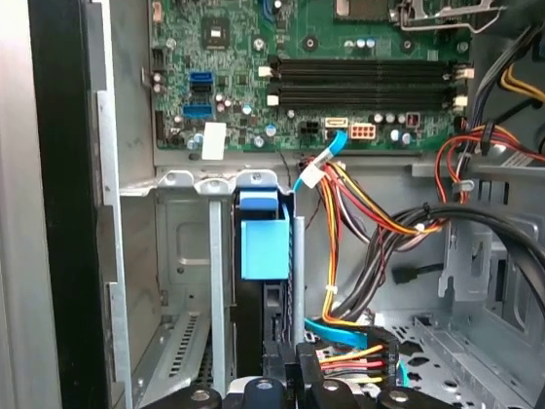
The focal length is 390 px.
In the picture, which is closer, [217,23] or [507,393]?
[507,393]

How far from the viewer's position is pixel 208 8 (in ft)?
0.94

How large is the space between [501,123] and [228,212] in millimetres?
265

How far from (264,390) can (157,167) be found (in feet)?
0.77

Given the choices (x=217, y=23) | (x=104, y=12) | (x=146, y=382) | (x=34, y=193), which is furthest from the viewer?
(x=34, y=193)

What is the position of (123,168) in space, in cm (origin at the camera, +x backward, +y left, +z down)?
(-23.5, 9.2, -2.2)

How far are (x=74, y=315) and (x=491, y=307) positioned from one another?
1.073 feet

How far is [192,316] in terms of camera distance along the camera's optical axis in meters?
0.31

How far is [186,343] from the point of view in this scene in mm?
264

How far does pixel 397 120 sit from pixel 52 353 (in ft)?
1.16

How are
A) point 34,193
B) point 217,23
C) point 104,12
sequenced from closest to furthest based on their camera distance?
point 104,12 < point 217,23 < point 34,193

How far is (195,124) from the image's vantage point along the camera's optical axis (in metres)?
0.29

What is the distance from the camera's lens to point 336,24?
0.29 m

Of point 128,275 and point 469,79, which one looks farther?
point 469,79

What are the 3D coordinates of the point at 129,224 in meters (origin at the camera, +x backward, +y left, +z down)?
(-0.247, 0.092, 0.013)

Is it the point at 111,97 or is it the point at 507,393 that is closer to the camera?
the point at 111,97

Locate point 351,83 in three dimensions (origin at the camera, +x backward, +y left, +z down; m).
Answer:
(-0.295, -0.060, -0.092)

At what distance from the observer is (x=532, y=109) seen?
317 millimetres

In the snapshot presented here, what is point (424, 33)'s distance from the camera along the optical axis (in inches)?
11.68

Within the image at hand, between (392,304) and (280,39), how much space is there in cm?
24.0

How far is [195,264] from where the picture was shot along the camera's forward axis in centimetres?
32.4

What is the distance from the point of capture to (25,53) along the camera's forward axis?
0.990ft

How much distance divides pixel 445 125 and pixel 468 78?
1.60 inches
